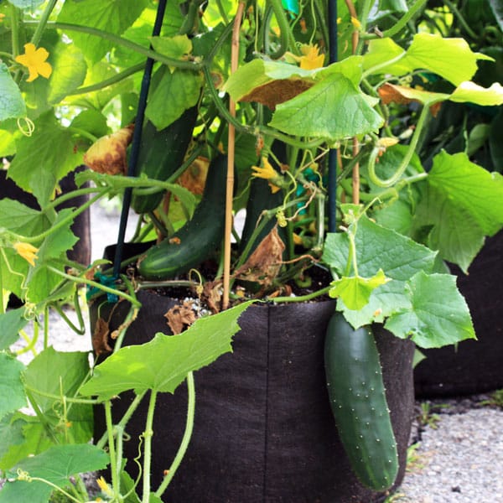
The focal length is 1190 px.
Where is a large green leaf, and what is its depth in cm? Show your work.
Location: (164, 357)
Edge pixels: (80, 392), (250, 303)
Size in pixels = sqrt((250 - 80)^2 + (392 - 303)^2) = 192 px
Actual size ≈ 19.3 cm
Distance from the camera = focal length * actual size / size in pixels = 1190 * 19.3 / 192 = 119.6 cm
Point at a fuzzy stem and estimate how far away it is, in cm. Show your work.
Location: (184, 438)
Edge pixels: (160, 495), (192, 373)
Size in pixels = sqrt((192 - 160)^2 + (495 - 373)^2) = 126 px
Actual size ≈ 13.6 cm
Distance from the camera = focal length * actual size / size in pixels = 1190 * 13.6 / 126 = 128.4 cm
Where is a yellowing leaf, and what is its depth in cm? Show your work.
Location: (357, 289)
Edge pixels: (330, 296), (390, 278)
Size in pixels = sqrt((390 - 330)^2 + (296 - 278)^2) = 63 px
Actual size ≈ 6.6 cm
Distance from the camera = focal length * actual size / size in pixels = 1190 * 6.6 / 63 = 124.7 cm
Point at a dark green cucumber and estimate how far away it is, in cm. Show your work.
Location: (360, 403)
Edge pixels: (339, 313), (380, 489)
Size in pixels = sqrt((380 - 339)^2 + (489 - 313)^2) = 181 px
Actual size ≈ 20.4 cm
Distance from the camera = focal length * actual size / size in pixels = 1190 * 20.4 / 181 = 134.1 cm
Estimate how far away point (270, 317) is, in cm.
136.0
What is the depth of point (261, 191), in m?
1.47
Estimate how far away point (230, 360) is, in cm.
137.2
